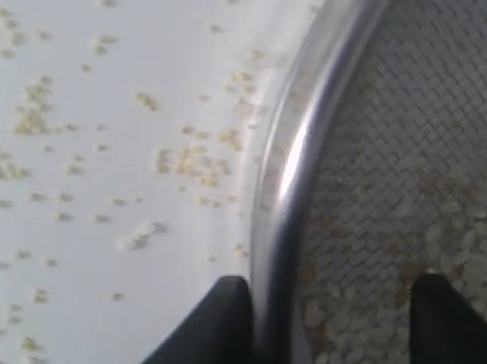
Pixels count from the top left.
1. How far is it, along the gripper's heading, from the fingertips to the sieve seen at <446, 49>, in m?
0.038 m
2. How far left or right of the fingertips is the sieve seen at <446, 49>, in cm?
2.6 cm right
